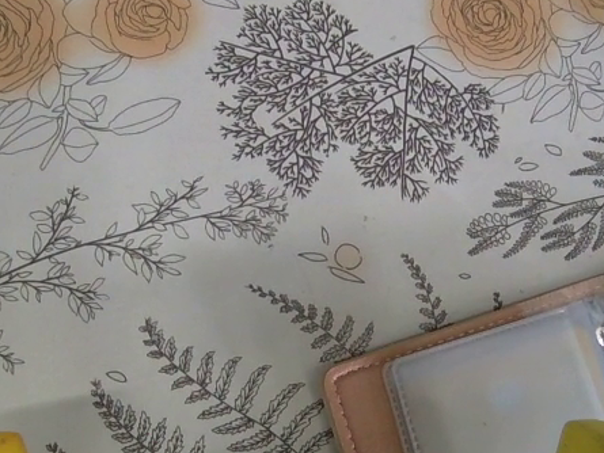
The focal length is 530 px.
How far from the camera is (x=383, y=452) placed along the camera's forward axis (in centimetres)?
13.0

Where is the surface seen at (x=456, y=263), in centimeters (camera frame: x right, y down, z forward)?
(4.3, 1.1, 15.0)

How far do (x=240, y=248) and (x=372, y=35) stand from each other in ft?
0.249

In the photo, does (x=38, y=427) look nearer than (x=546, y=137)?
Yes

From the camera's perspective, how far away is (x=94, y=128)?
0.471ft

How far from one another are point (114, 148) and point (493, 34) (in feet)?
0.390

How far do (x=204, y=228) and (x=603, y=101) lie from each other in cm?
12.9

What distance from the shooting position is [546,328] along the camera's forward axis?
0.145 metres

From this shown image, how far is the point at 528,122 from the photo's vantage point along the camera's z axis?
0.536ft

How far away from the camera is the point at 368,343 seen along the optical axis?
0.141 metres

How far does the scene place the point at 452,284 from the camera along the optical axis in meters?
0.149

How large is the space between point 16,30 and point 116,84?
0.104 ft

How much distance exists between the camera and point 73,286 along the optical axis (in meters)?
0.133

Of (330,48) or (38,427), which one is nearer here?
(38,427)

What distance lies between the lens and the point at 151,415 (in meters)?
0.129

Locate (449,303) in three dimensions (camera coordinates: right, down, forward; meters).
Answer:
(0.041, 0.021, 0.148)

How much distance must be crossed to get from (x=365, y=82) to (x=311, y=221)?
0.046 m

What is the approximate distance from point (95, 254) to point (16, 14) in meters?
0.072

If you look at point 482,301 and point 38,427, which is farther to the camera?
point 482,301

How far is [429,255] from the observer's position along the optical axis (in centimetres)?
14.9

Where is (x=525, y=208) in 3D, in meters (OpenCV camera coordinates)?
(0.065, -0.005, 0.157)
